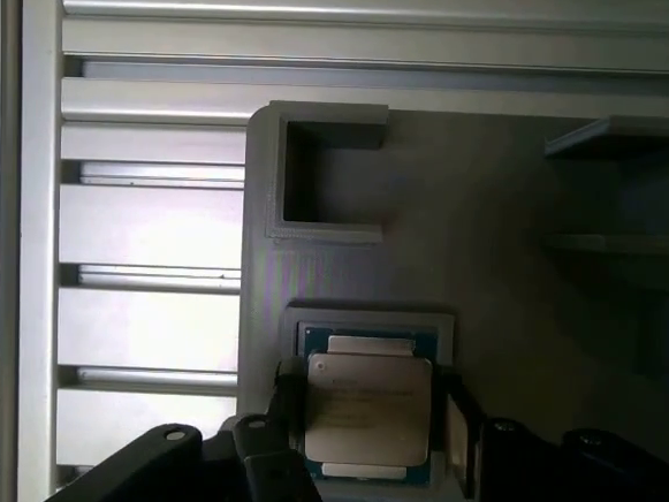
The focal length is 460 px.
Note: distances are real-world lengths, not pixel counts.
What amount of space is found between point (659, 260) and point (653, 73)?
70 millimetres

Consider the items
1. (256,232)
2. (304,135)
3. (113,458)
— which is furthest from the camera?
(256,232)

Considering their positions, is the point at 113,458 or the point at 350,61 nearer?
the point at 113,458

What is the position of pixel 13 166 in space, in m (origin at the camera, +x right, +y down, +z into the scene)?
(-0.125, -0.033, 0.174)

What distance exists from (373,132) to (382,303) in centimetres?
6.1

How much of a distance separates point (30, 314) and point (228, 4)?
14.1cm

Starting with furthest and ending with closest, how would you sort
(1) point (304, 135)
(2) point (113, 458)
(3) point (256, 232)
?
(3) point (256, 232) → (1) point (304, 135) → (2) point (113, 458)

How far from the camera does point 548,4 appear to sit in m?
0.17

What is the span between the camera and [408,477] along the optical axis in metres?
0.16

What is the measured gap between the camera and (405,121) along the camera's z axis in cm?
16.4

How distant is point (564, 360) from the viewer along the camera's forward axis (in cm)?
16.6

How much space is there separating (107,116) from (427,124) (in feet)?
0.40

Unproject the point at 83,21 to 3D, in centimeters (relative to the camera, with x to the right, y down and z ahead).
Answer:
(-9.5, -8.7, 17.0)

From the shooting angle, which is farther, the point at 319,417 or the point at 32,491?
the point at 32,491

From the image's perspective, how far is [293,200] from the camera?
143 mm

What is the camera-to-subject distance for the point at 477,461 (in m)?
0.11

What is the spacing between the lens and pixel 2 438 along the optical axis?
0.18 meters

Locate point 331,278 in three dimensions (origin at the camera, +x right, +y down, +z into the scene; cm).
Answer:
(-0.1, 1.0, 16.5)

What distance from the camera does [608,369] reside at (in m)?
0.17

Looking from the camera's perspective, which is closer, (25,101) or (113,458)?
(113,458)

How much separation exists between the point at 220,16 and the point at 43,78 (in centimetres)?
7.2

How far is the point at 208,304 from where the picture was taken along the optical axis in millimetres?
174
